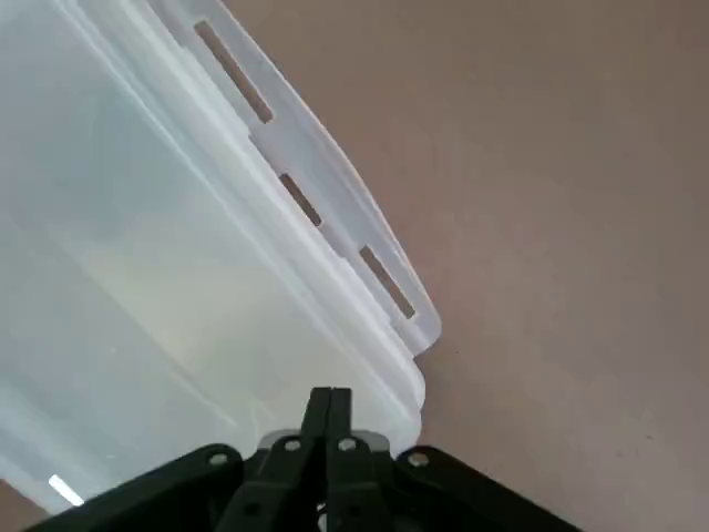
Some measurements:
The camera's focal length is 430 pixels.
Question: Range to the point at 98,385?
Answer: 279 mm

Question: Of the point at 239,366 and the point at 362,23, which is a longer way from the camera?
Answer: The point at 239,366

Question: Does the point at 83,174 lie beyond 400 mm of the camera? (yes/no)
Answer: No

Question: In this picture, how far from the camera is the point at 71,330?
Answer: 268 mm

Question: Please verify whether the lens is less than 300 mm from the point at 174,115. (yes/no)
Answer: Yes

